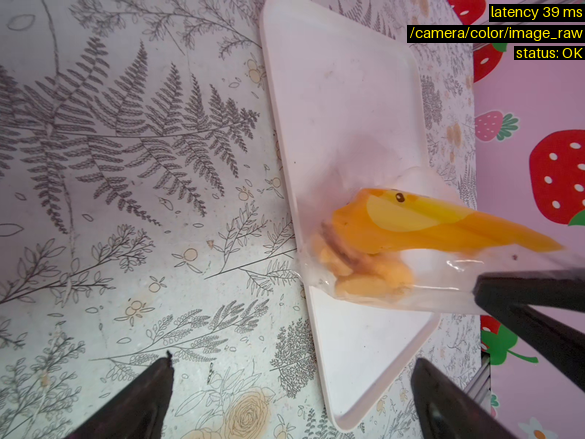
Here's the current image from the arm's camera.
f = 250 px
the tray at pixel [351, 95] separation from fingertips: 26.2 centimetres
